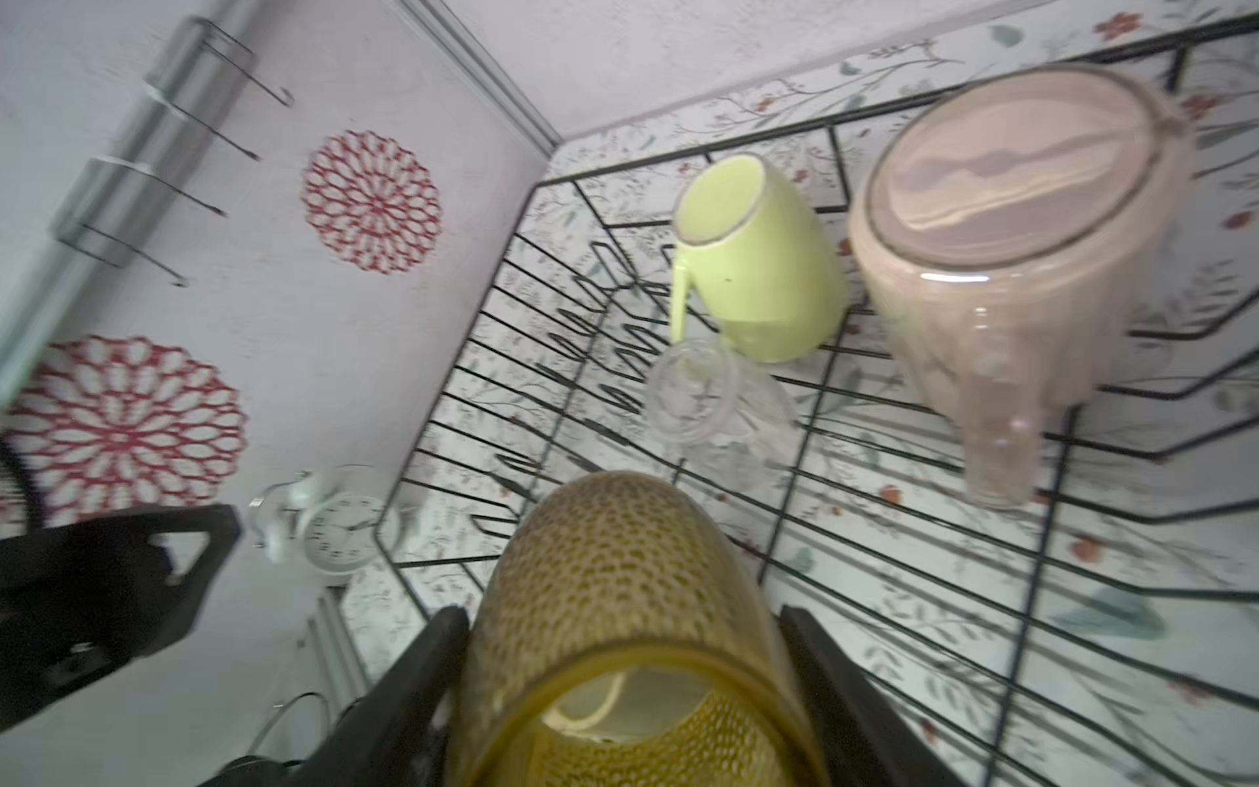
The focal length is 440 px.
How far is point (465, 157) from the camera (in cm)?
67.7
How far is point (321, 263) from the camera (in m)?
0.578
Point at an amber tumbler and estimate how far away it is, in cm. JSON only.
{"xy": [640, 632], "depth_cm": 6.5}
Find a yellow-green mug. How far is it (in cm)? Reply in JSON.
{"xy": [758, 260], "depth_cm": 23.1}
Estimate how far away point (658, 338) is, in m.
0.409
